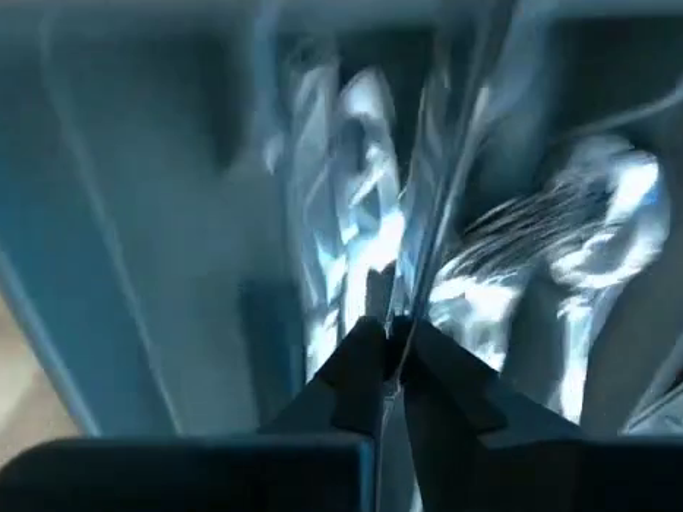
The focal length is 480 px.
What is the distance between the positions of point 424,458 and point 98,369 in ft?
0.507

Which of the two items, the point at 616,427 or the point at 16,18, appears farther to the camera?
the point at 616,427

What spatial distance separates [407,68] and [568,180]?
0.074 m

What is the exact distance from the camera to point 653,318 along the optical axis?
0.210 metres

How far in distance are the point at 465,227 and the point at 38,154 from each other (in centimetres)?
14.1

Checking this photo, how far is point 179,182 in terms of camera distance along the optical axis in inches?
6.08

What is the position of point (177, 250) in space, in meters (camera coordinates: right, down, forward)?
(-0.058, -0.002, 0.169)

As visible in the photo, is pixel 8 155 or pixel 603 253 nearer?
pixel 8 155

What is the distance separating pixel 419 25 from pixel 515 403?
11.7 centimetres

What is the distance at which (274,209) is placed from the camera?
0.166 m

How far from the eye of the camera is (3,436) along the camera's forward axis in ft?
0.646

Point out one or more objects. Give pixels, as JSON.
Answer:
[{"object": "sorted silverware", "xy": [348, 214]}]

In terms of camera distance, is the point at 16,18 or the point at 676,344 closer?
the point at 16,18

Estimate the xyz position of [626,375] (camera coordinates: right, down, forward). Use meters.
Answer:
(0.141, 0.059, 0.229)

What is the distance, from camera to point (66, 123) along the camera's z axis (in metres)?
0.136

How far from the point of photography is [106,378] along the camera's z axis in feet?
0.625

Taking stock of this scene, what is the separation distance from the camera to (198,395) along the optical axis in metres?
0.210

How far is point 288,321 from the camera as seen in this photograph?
0.193m
